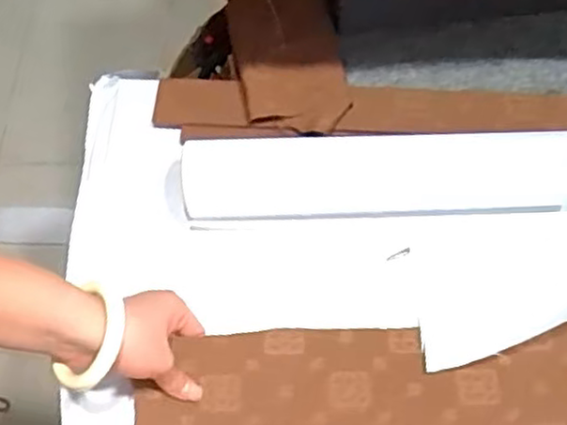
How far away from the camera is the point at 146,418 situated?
0.555 metres

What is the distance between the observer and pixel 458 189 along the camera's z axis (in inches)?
25.47

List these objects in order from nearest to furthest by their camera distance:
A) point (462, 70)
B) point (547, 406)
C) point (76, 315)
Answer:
1. point (76, 315)
2. point (547, 406)
3. point (462, 70)

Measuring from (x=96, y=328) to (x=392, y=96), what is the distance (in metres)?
0.381

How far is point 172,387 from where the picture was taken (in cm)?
56.3

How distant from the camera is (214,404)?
1.870ft

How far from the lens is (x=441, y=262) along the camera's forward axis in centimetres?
62.7

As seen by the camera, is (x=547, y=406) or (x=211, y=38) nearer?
(x=547, y=406)

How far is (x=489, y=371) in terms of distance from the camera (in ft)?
1.914

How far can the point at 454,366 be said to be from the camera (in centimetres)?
57.8

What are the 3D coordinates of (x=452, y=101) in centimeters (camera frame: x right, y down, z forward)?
(16.9, -11.1, 69.9)

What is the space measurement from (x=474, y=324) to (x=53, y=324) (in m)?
0.339

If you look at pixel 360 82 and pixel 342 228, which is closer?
pixel 342 228

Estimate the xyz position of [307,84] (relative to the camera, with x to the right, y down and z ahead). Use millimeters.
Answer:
(24, -127, 699)

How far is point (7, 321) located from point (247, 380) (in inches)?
8.01

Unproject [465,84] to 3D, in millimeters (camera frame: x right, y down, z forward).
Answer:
(186, -131, 712)

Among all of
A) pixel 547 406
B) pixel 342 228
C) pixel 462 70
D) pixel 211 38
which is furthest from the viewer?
pixel 211 38

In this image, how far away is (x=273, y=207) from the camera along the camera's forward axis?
64.8cm

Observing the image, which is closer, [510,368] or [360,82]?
[510,368]

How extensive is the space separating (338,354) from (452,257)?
0.138m

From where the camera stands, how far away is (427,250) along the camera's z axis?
635 millimetres

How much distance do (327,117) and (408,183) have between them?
11.0cm

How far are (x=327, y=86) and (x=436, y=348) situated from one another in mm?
278
